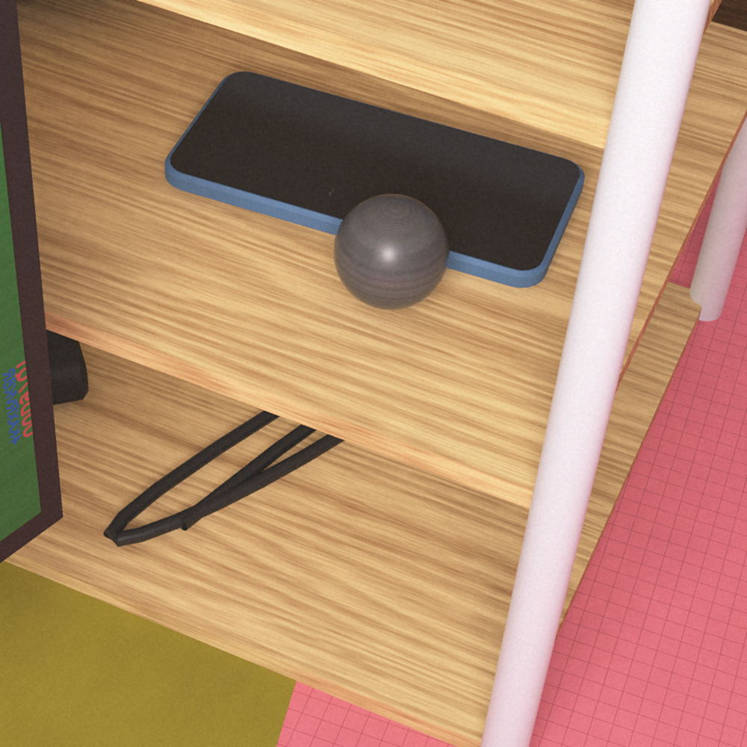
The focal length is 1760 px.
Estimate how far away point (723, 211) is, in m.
0.801
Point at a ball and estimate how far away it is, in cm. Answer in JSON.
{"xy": [391, 252], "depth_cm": 58.3}
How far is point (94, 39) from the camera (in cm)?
71.0
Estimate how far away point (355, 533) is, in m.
0.731
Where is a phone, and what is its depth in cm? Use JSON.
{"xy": [370, 154], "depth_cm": 65.8}
